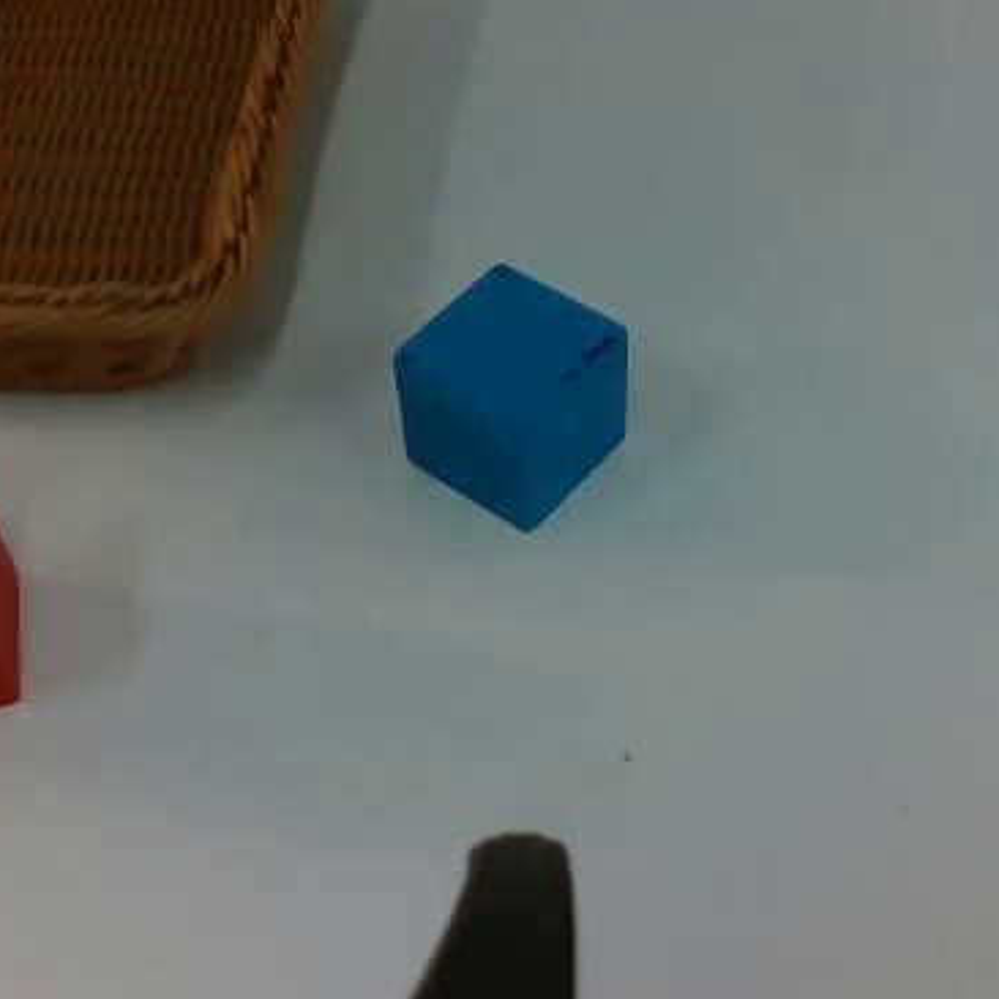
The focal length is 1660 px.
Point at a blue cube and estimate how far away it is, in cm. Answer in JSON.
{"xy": [514, 394], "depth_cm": 46.7}
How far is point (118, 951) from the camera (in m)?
0.42
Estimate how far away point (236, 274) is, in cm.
49.9
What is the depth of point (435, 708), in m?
0.46
